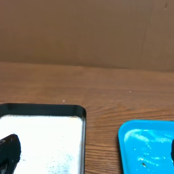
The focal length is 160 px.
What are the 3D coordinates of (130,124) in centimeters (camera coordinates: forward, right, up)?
(32.3, 9.2, -7.7)

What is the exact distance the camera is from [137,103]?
413mm

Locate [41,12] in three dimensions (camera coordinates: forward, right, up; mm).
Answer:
(541, -154, 252)

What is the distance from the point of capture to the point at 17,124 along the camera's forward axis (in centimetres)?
31.7

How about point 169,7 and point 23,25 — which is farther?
point 23,25

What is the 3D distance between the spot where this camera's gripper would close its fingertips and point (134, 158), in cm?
20.9

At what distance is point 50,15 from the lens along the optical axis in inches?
21.33

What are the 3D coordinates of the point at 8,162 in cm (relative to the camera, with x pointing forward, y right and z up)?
(8.6, -4.2, -4.0)

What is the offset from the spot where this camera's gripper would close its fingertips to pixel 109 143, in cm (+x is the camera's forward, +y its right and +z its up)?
(20.2, 3.8, -7.4)

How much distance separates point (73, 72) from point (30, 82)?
0.148m

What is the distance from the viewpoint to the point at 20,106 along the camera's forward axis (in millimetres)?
334

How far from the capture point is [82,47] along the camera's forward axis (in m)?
0.589

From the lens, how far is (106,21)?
52.7 centimetres

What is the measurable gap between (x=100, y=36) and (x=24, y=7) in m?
0.274

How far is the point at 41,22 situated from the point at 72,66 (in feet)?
0.613

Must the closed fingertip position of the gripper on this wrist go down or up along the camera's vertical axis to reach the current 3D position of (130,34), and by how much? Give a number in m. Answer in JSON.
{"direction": "up", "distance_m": 0.216}

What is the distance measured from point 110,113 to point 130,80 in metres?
0.194

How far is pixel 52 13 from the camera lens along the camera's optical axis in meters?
0.538

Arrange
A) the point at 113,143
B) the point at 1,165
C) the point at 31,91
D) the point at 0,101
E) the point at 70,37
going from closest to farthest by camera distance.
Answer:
the point at 1,165 → the point at 113,143 → the point at 0,101 → the point at 31,91 → the point at 70,37

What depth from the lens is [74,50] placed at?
60.0 centimetres

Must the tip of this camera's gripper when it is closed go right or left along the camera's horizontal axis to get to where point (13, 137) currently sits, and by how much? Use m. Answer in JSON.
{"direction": "left", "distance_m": 0.046}

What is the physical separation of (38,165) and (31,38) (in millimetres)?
480

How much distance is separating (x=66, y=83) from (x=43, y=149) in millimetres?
254

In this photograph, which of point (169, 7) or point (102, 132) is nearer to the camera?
point (102, 132)

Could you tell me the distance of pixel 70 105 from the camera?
0.331 meters

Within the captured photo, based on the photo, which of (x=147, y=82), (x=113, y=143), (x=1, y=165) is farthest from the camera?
(x=147, y=82)

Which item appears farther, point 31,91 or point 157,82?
point 157,82
